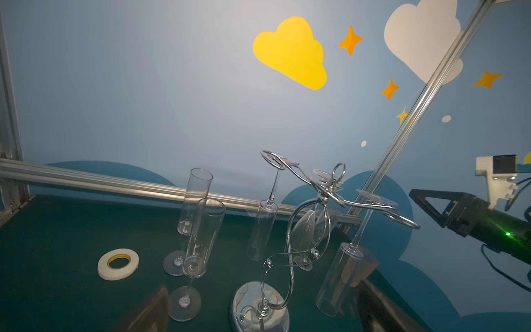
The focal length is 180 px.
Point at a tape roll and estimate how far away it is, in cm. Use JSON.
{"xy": [109, 273], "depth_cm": 38.0}
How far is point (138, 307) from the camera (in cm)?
7.4
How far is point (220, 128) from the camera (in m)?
0.562
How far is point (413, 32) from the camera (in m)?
0.609
